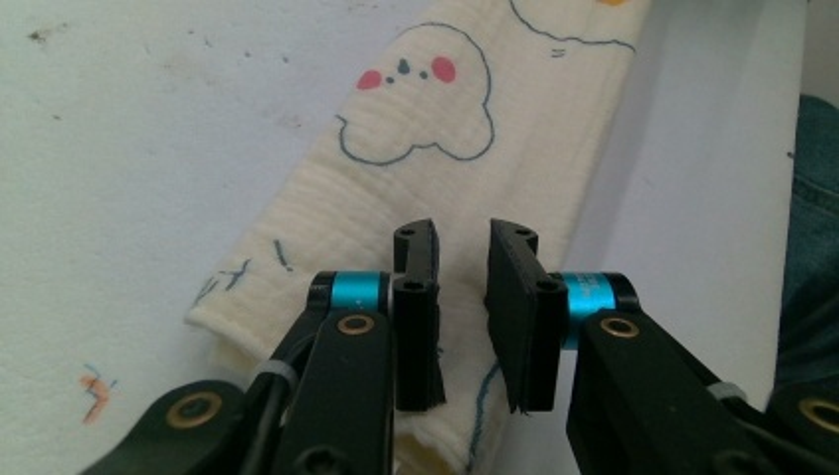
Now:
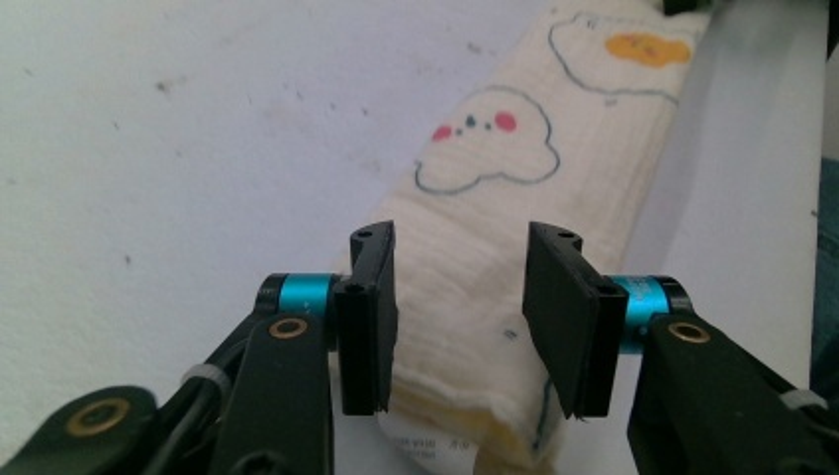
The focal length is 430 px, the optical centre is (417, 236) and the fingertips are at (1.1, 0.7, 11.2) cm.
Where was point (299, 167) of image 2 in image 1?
[205, 127]
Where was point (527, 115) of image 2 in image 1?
[467, 64]
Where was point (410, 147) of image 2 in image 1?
[336, 99]
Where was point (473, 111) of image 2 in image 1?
[409, 55]
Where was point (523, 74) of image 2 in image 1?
[465, 8]
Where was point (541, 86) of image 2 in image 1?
[484, 24]
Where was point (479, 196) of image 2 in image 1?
[412, 169]
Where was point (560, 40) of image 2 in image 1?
out of view
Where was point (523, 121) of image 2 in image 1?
[463, 71]
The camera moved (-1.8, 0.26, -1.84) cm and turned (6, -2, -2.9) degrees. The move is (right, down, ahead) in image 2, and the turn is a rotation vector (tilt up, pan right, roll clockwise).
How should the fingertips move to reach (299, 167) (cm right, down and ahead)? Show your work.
Same point in image 1: (205, 127)
Lens distortion: small
Corrected for the turn = (205, 127) rotated by (-6, 2, 2.9) degrees = (232, 165)
Parallax in x = 232 - 299 = -67 px
Pixels from centre = 232 - 417 = -185 px
Depth = (focal length * move right - pixels from centre * move ahead) / parallax = (430 * (-1.8) - (-185) * (-1.84)) / (-67) = (-774 - 340.4) / (-67) = -1114.4 / (-67) = 16.6 cm
Right of the camera = (x - centre x) * depth / focal length = (299 - 417) * 16.6 / 430 = -4.6 cm
Down from the camera = (y - centre y) * depth / focal length = (167 - 236) * 16.6 / 430 = -2.7 cm
Offset = (right, down, depth) - fingertips = (-4.6, -2.7, 16.6) - (1.1, 0.7, 11.2) = (-5.7, -3.4, 5.4) cm
Between the fingers? no
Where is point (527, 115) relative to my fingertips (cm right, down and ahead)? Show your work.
Same point in image 1: (467, 64)
Lens distortion: small
Corrected for the turn = (467, 64) rotated by (-6, 2, 2.9) degrees = (488, 117)
Parallax in x = 488 - 527 = -39 px
Pixels from centre = 488 - 417 = 71 px
Depth = (focal length * move right - pixels from centre * move ahead) / parallax = (430 * (-1.8) - 71 * (-1.84)) / (-39) = (-774 - (-130.64)) / (-39) = -643.36 / (-39) = 16.5 cm
Right of the camera = (x - centre x) * depth / focal length = (527 - 417) * 16.5 / 430 = 4.2 cm
Down from the camera = (y - centre y) * depth / focal length = (115 - 236) * 16.5 / 430 = -4.6 cm
Offset = (right, down, depth) - fingertips = (4.2, -4.6, 16.5) - (1.1, 0.7, 11.2) = (3.1, -5.3, 5.3) cm
Between the fingers? no
